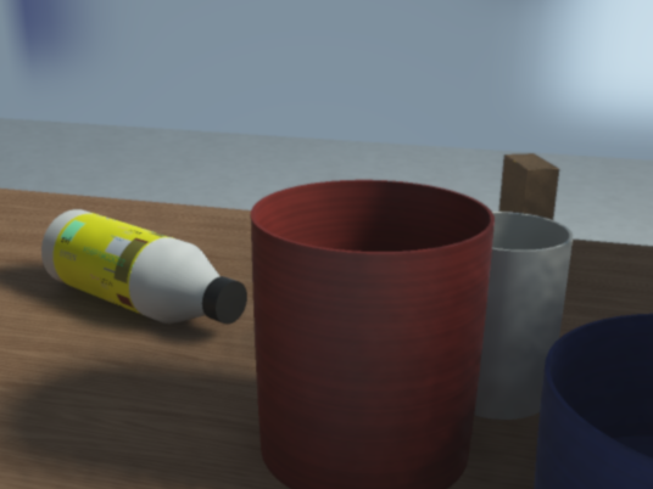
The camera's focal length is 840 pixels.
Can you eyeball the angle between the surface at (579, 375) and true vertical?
2 degrees

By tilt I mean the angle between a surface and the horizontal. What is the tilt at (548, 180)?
90 degrees

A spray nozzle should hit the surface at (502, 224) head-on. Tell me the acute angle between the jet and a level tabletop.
0 degrees

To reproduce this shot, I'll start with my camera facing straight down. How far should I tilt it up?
70 degrees

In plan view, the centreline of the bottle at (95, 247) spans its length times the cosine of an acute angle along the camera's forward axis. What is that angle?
52 degrees

